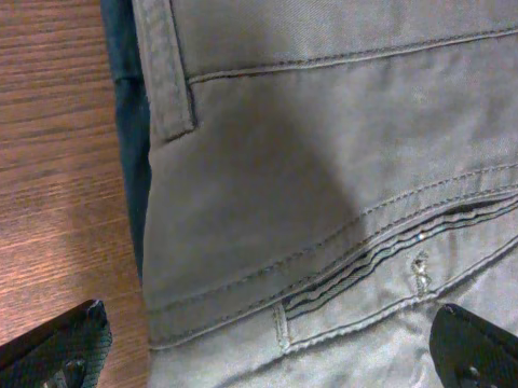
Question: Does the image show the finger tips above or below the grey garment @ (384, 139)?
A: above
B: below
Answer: B

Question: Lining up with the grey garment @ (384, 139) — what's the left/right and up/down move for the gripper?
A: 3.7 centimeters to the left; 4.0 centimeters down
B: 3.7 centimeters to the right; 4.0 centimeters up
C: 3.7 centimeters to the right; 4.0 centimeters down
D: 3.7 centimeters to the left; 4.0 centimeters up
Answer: B

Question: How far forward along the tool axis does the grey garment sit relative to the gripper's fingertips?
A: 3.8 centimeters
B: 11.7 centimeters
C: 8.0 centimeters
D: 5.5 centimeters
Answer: A

